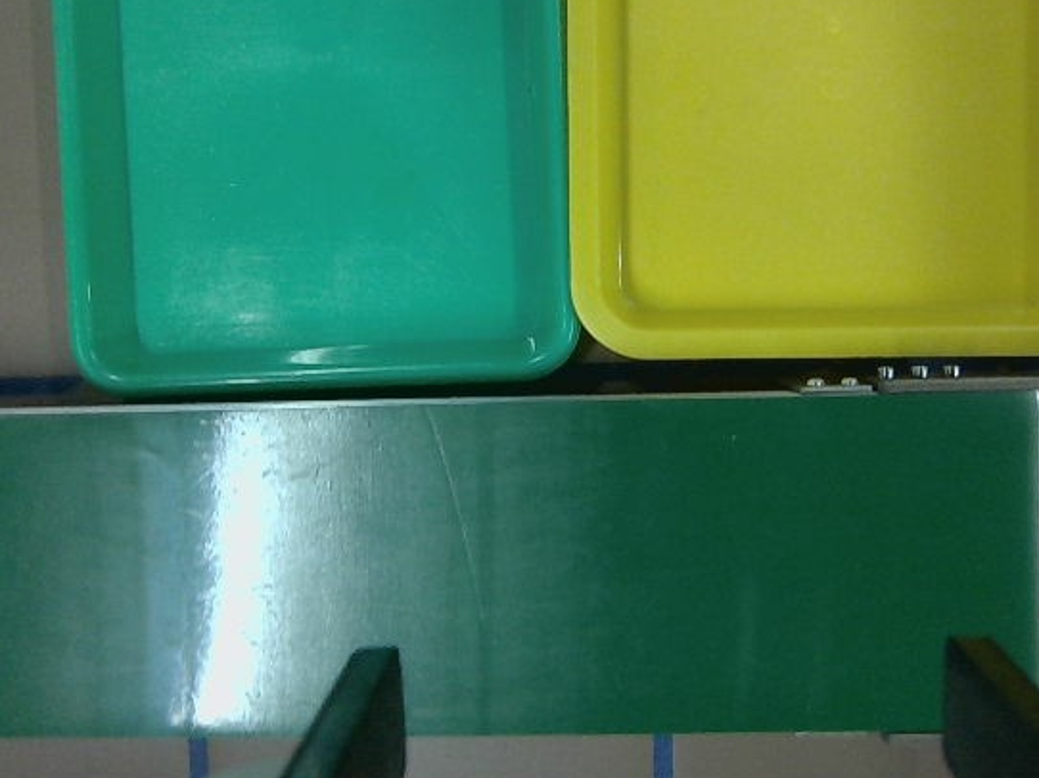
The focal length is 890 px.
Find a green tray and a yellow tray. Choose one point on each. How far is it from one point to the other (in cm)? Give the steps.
Green tray: at (311, 75), depth ≈ 45.7 cm
Yellow tray: at (852, 92), depth ≈ 44.9 cm
Offset in the image plane ≈ 27.5 cm
Depth offset = 45.7 - 44.9 = 0.8 cm
Total distance = sqrt(offset in the image plane^2 + depth offset^2) = sqrt(27.5^2 + 0.8^2) = 27.5 cm
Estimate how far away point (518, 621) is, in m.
0.395
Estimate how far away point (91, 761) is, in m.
0.476
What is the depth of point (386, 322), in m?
0.460
